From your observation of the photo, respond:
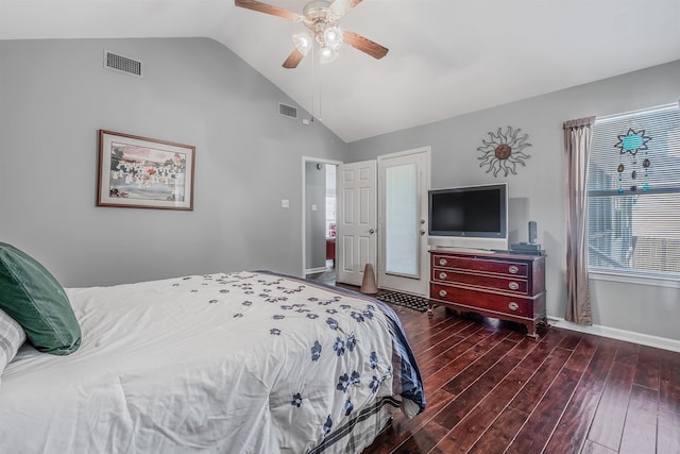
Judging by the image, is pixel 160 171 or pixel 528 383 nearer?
pixel 528 383

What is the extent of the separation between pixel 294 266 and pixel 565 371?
331cm

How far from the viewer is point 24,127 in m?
2.62

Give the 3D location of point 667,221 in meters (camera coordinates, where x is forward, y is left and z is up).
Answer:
(2.71, -2.91, 0.05)

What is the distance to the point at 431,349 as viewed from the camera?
265cm

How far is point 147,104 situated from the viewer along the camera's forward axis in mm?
3250

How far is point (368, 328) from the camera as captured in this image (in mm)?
1479

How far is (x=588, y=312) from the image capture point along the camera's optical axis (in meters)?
2.97

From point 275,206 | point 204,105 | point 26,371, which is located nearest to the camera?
point 26,371

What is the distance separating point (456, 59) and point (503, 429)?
3.24m

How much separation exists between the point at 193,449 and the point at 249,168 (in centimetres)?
352

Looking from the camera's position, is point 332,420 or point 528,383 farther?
point 528,383

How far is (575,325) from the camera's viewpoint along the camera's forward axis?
122 inches

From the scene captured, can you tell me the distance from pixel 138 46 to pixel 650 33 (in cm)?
464

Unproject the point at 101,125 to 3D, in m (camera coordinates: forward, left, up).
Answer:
(2.99, 2.33, 0.99)

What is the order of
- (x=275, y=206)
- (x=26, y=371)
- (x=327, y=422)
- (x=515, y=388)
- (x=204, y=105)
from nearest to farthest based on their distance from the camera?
(x=26, y=371) < (x=327, y=422) < (x=515, y=388) < (x=204, y=105) < (x=275, y=206)

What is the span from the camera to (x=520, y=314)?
2975mm

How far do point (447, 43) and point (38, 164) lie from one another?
3.93m

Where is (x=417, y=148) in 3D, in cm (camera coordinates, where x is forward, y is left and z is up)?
(438, -110, 113)

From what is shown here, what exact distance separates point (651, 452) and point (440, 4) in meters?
3.30

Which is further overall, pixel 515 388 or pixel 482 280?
pixel 482 280

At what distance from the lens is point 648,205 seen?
2.81 meters

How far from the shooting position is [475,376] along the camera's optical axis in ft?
7.14
